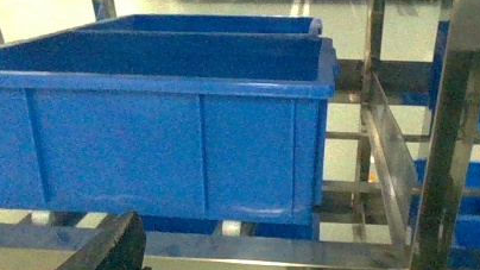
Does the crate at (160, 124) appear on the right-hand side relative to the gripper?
Nope.
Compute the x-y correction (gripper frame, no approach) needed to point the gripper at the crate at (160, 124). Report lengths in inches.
6.3 inches left, 7.7 inches down.
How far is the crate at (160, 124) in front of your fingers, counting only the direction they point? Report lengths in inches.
About 14.4 inches.
